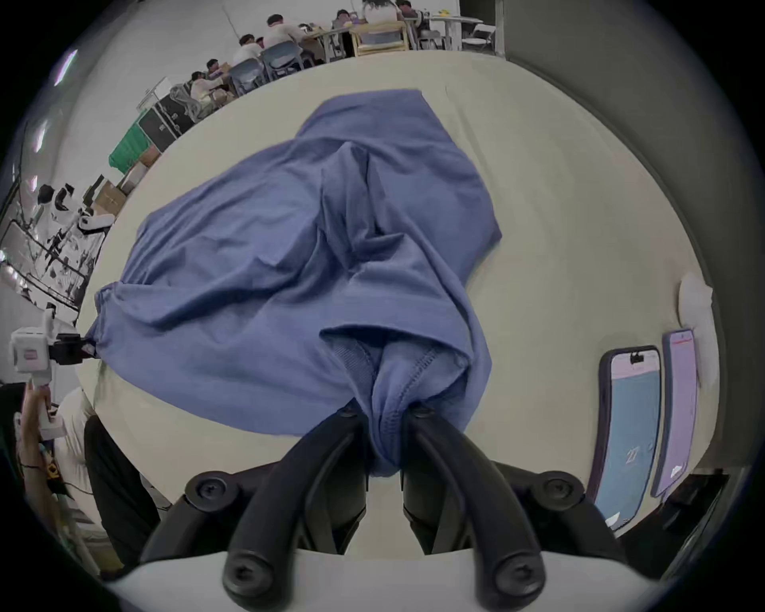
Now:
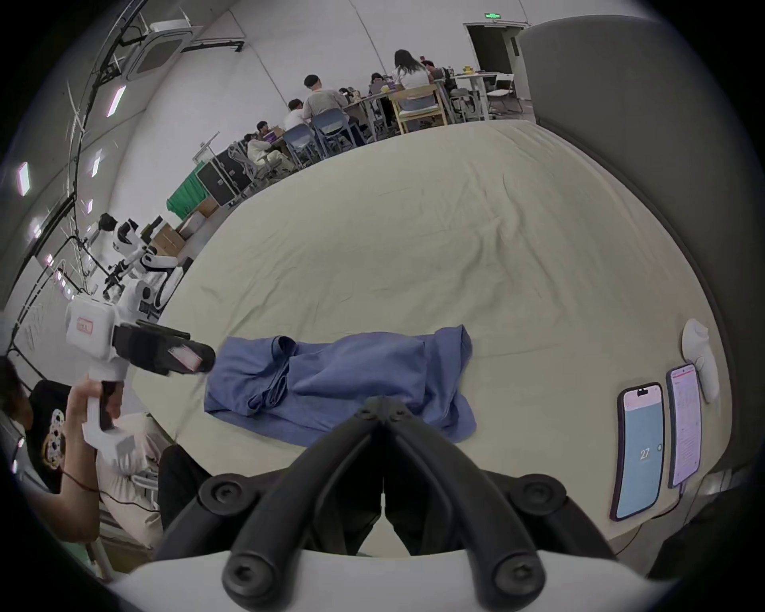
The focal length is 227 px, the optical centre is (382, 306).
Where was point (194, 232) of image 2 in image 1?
[135, 185]
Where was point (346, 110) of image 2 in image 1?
[300, 43]
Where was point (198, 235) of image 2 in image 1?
[139, 187]
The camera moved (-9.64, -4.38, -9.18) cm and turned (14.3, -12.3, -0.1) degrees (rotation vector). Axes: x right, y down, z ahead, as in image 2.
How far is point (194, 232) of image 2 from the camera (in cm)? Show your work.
Same point in image 1: (135, 185)
Lens distortion: too large to triangulate
Depth by eye ≈ 529.9 cm
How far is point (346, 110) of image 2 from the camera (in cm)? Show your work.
Same point in image 1: (300, 43)
Lens distortion: too large to triangulate
Depth by eye ≈ 229.0 cm
